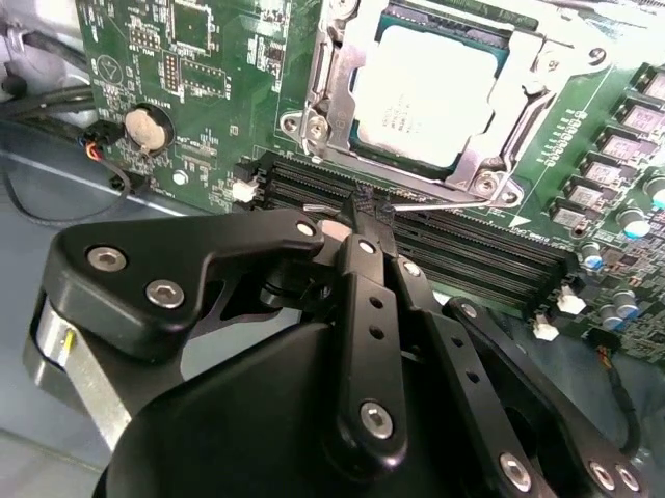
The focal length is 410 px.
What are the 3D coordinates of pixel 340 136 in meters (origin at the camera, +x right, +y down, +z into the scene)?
(0.004, -0.043, 0.161)

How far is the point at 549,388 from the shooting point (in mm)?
97

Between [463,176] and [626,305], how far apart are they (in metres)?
0.092

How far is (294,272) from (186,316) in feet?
0.144

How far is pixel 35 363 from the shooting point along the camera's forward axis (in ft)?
0.256

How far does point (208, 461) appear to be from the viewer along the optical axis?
0.177 ft

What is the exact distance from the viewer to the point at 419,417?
0.252ft

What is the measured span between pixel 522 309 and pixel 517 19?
0.127 meters

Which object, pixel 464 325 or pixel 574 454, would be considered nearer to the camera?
pixel 574 454

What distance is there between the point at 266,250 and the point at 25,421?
0.105 m

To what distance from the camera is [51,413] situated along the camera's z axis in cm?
13.5

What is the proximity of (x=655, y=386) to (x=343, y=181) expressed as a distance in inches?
6.88

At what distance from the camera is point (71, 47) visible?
197 mm

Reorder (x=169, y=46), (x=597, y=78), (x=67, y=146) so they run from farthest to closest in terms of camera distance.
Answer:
(x=67, y=146) → (x=169, y=46) → (x=597, y=78)

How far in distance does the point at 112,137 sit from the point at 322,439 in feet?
0.596

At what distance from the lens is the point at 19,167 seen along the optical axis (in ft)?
0.698

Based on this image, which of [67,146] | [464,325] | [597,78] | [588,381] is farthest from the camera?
[67,146]

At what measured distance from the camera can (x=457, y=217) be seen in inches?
6.98

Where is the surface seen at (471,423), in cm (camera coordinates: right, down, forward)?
(2.4, 3.1, 7.1)

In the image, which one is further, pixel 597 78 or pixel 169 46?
pixel 169 46

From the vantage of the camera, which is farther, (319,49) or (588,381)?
(588,381)

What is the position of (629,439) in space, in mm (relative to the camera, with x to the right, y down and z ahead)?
(120, 78, 164)

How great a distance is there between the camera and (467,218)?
0.580ft
